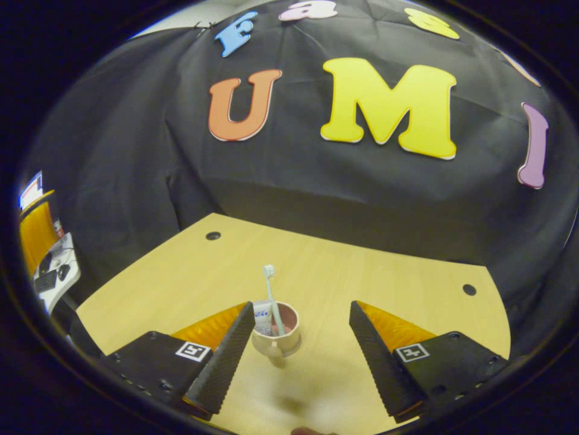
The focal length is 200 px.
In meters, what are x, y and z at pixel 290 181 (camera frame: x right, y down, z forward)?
(0.002, -0.117, 0.550)

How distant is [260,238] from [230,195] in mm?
211

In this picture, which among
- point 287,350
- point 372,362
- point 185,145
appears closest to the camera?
point 372,362

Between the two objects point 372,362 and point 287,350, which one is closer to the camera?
point 372,362

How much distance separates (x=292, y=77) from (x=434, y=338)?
0.626 meters

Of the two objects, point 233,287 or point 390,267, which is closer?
point 233,287

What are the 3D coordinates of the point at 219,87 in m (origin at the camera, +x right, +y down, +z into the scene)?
(-0.269, -0.537, 0.526)

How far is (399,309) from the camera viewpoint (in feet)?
1.143

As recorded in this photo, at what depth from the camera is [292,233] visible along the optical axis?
670mm

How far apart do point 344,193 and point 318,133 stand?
0.188 m

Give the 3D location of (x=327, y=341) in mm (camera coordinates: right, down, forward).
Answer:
(68, 268, 297)

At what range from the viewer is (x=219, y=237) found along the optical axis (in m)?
0.652

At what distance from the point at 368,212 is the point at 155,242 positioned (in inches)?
40.77

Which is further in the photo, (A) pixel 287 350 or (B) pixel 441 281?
(B) pixel 441 281

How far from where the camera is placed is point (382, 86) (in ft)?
1.029

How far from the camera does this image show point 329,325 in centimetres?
33.3

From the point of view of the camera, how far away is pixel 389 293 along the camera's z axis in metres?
0.397

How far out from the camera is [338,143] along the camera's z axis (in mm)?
437

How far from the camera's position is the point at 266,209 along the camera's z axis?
637 mm

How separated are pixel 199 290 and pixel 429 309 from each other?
0.567m

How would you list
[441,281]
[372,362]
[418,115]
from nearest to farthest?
[372,362] → [418,115] → [441,281]

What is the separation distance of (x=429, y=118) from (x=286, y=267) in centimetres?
56.3

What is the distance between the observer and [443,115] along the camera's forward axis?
27.1 centimetres
